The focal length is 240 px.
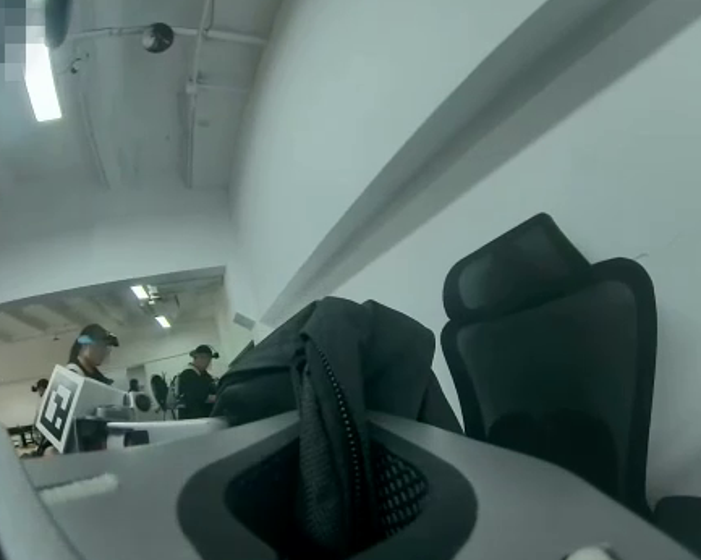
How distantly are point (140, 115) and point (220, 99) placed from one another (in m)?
0.747

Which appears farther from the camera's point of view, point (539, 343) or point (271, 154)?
point (271, 154)

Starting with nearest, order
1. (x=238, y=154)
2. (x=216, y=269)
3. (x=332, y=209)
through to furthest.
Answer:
1. (x=332, y=209)
2. (x=238, y=154)
3. (x=216, y=269)

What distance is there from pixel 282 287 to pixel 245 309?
935 millimetres

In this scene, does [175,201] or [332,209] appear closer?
[332,209]

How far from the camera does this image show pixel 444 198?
699 millimetres

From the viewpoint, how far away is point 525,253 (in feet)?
1.557

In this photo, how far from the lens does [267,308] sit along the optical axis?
71.24 inches

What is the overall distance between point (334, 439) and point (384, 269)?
0.888 m

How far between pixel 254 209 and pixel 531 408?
190.5cm

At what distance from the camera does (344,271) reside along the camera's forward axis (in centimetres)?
118.3

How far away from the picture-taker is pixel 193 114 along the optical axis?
1587 mm

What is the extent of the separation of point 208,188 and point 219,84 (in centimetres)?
121.7

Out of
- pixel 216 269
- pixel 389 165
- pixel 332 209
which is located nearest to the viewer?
pixel 389 165

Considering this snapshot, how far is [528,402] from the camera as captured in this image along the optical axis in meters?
0.443

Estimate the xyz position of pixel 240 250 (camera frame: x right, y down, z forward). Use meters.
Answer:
(-1.112, -0.313, 2.342)

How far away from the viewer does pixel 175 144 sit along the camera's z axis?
1893 mm

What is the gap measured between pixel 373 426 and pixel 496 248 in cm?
58.8

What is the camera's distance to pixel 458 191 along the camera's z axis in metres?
0.659

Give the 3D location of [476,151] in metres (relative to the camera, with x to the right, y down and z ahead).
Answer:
(0.342, -0.351, 0.590)

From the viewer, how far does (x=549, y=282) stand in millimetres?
428

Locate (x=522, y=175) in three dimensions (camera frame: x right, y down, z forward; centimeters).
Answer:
(41.7, -25.7, 51.0)

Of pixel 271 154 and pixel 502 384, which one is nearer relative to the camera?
pixel 502 384
